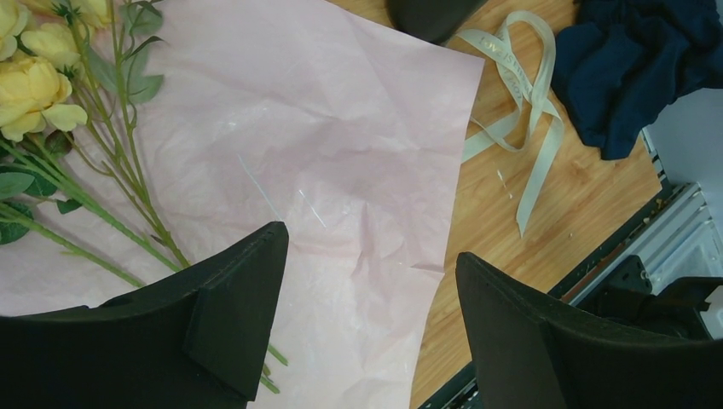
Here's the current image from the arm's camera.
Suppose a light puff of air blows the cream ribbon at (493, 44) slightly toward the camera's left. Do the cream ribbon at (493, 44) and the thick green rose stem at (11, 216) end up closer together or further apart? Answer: closer together
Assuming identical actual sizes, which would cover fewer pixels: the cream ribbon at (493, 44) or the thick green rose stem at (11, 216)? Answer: the cream ribbon
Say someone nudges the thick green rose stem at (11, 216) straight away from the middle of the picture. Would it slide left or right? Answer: left
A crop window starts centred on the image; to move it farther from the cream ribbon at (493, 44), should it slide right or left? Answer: left
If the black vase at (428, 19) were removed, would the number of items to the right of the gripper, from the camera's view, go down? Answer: yes
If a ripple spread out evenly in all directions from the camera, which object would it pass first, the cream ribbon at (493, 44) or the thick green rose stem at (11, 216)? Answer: the thick green rose stem
